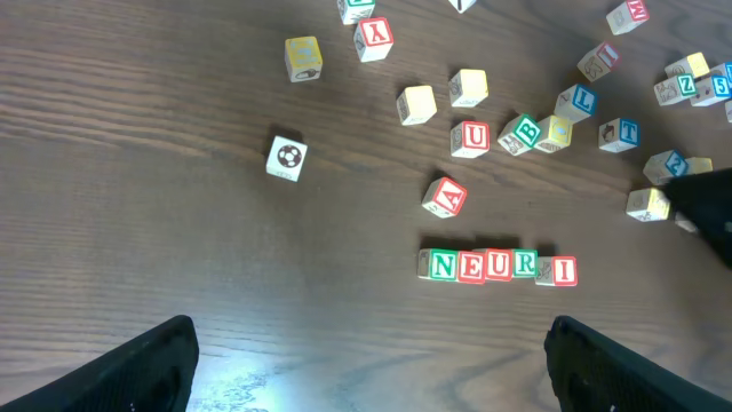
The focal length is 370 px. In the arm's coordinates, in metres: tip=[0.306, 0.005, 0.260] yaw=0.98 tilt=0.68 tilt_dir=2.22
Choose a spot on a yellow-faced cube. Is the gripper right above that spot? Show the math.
Yellow-faced cube: at (415, 102)
Going straight down, the gripper lands at: (294, 291)
Offset right in the picture ≈ 0.109 m
Offset up in the picture ≈ 0.188 m
Picture right, in the arm's axes = (cos(yaw), sin(yaw)) = (cos(0.98), sin(0.98)) = (0.557, 0.830)
Picture up, in the arm's axes = (-sin(yaw), cos(yaw)) = (-0.830, 0.557)
Move = offset right * picture right + offset up * picture up = 0.109 * (0.557, 0.830) + 0.188 * (-0.830, 0.557) = (-0.095, 0.195) m
Target = tip + move = (0.306, 0.005) + (-0.095, 0.195) = (0.211, 0.200) m
Length of the move = sqrt((-0.095)^2 + 0.195^2) = 0.217 m
Lined up (within 0.02 m)? 0.217 >= 0.02, so no
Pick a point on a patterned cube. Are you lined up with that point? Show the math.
Patterned cube: at (471, 132)
Going straight down, the gripper lands at: (294, 291)
Offset right in the picture ≈ 0.172 m
Offset up in the picture ≈ 0.164 m
Picture right, in the arm's axes = (cos(yaw), sin(yaw)) = (cos(0.98), sin(0.98)) = (0.557, 0.830)
Picture up, in the arm's axes = (-sin(yaw), cos(yaw)) = (-0.830, 0.557)
Move = offset right * picture right + offset up * picture up = 0.172 * (0.557, 0.830) + 0.164 * (-0.830, 0.557) = (-0.040, 0.234) m
Target = tip + move = (0.306, 0.005) + (-0.040, 0.234) = (0.266, 0.239) m
Length of the move = sqrt((-0.040)^2 + 0.234^2) = 0.237 m
Lined up (within 0.02 m)? 0.237 >= 0.02, so no
